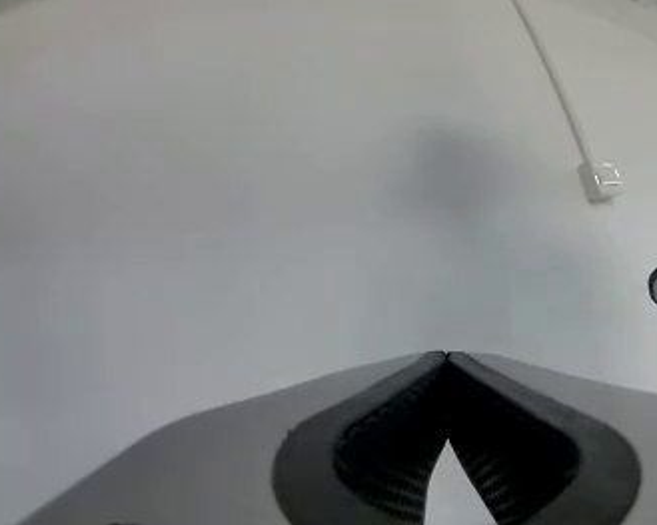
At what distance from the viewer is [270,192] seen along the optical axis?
0.48m

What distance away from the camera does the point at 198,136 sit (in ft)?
1.64

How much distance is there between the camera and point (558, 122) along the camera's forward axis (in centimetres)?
48.7

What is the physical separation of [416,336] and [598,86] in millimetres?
836

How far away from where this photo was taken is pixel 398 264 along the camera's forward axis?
1.486ft

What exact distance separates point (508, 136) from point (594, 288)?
0.36m

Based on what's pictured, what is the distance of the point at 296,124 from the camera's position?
49.6 cm

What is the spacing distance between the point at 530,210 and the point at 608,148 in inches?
13.45

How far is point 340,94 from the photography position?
504 millimetres

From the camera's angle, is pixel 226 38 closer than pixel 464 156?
No

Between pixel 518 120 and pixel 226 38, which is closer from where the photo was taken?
pixel 518 120

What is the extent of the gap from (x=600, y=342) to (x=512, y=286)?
8.96 inches

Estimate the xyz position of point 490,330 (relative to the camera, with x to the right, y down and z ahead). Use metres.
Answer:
(0.243, 0.117, 0.430)

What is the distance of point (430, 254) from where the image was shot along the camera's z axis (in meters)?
0.45

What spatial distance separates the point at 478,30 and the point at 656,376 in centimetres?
93.3

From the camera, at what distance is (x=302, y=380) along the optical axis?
43.5 cm

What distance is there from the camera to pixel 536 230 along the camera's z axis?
1.477 feet

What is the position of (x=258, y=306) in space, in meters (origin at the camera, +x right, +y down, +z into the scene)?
(-0.098, 0.062, 0.453)

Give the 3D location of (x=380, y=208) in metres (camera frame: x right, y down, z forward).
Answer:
(0.078, -0.084, 0.467)

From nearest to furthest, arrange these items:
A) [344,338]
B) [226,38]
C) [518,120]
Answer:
[344,338], [518,120], [226,38]

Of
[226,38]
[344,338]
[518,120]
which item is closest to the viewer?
[344,338]

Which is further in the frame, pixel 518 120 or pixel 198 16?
pixel 198 16

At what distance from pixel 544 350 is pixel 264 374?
435mm
